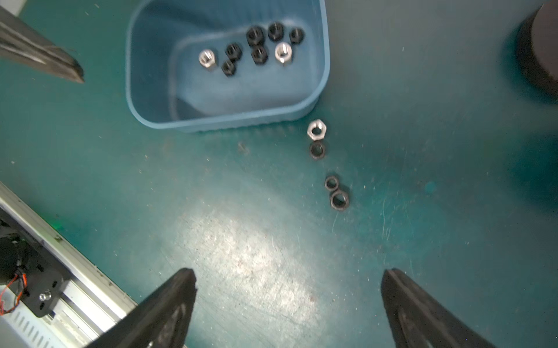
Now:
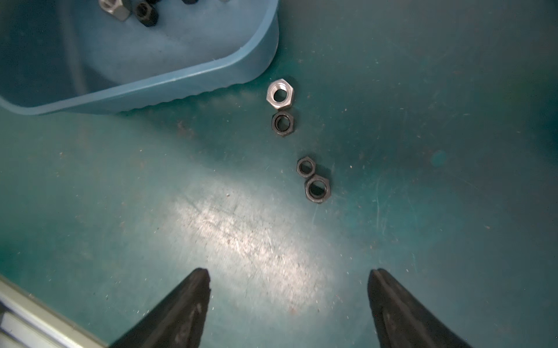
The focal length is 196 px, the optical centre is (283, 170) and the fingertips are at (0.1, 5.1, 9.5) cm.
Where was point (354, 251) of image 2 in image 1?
[364, 253]
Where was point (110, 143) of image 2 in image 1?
[185, 153]
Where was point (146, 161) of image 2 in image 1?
[209, 169]
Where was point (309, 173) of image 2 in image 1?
[334, 188]
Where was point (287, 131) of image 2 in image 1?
[320, 156]
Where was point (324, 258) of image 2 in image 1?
[340, 256]
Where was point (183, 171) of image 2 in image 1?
[237, 179]
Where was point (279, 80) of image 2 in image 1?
[317, 120]
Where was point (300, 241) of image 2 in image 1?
[321, 241]
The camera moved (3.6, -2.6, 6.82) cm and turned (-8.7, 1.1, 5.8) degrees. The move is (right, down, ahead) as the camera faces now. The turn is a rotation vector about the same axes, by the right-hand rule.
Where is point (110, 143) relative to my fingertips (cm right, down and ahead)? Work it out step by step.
Match in image 1: (185, 153)
Lens distortion: small
With the camera's turn undone = (185, 153) rotated by (8.7, -1.1, -5.8) degrees = (175, 133)
Shift in x = 175 - 110 = 65 px
Pixels from centre = 175 - 283 = -108 px
Depth = (focal length · move right - pixels from centre · move ahead) / shift = (196 · 3.6 - (-108) · 6.82) / 65 = (705.6 - (-736.56)) / 65 = 1442.16 / 65 = 22.2 cm
Right of the camera ≈ -19.6 cm
Down from the camera ≈ -2.8 cm
Offset = (right, down, depth) - fingertips = (-19.6, -2.8, 22.2) - (0.1, 5.1, 9.5) = (-19.7, -7.9, 12.7) cm
Would closing now pinch that exact spot? no
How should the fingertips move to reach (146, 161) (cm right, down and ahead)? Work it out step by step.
Match in image 1: (209, 169)
Lens distortion: small
With the camera's turn undone = (209, 169) rotated by (8.7, -1.1, -5.8) degrees = (203, 147)
Shift in x = 203 - 146 = 57 px
Pixels from centre = 203 - 283 = -80 px
Depth = (focal length · move right - pixels from centre · move ahead) / shift = (196 · 3.6 - (-80) · 6.82) / 57 = (705.6 - (-545.6)) / 57 = 1251.2 / 57 = 22.0 cm
Right of the camera = (x - centre x) · depth / focal length = (146 - 283) · 22.0 / 196 = -15.4 cm
Down from the camera = (y - centre y) · depth / focal length = (161 - 170) · 22.0 / 196 = -1.0 cm
Offset = (right, down, depth) - fingertips = (-15.4, -1.0, 22.0) - (0.1, 5.1, 9.5) = (-15.5, -6.1, 12.5) cm
Would closing now pinch that exact spot? no
